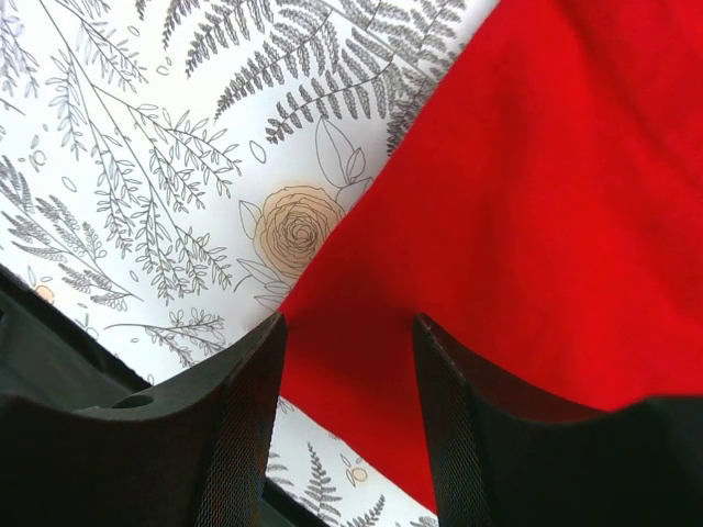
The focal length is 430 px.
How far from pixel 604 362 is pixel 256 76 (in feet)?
0.53

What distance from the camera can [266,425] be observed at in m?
0.12

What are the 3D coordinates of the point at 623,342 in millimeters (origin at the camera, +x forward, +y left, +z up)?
(152, -97, -26)

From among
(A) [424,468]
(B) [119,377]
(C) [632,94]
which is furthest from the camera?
(B) [119,377]

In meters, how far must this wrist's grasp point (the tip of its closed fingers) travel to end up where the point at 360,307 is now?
0.02

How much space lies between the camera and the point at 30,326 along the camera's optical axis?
0.725ft

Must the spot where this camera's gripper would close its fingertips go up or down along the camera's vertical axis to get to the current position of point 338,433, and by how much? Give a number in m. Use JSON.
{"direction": "down", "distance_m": 0.052}

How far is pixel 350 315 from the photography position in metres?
0.17

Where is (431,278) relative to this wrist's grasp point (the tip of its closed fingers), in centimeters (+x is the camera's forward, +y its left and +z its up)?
(0.8, -3.0, 1.5)

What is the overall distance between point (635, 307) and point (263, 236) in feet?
0.45

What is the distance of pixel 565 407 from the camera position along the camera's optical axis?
0.234ft

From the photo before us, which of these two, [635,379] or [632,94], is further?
[635,379]

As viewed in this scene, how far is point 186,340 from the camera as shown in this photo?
0.20m

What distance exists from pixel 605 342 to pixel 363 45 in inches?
5.26

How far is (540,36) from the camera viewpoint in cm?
12.6

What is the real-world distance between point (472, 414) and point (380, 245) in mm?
88

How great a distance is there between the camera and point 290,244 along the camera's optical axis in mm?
171

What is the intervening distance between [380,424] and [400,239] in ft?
0.27

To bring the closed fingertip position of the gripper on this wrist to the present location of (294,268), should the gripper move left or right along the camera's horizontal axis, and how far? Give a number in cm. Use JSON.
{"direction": "left", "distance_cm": 2.2}

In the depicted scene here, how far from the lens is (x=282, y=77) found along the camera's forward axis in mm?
151

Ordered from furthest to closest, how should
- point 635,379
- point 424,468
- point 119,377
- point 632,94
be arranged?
point 119,377 > point 424,468 > point 635,379 > point 632,94

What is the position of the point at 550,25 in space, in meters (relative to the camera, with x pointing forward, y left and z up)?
(0.125, -0.058, 0.071)

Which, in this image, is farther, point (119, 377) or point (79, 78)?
point (119, 377)

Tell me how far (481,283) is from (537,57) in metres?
0.07

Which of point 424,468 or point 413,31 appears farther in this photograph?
point 424,468

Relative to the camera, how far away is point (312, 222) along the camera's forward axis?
166 mm

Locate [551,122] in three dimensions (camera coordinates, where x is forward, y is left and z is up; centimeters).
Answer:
(13.3, -6.2, 4.5)
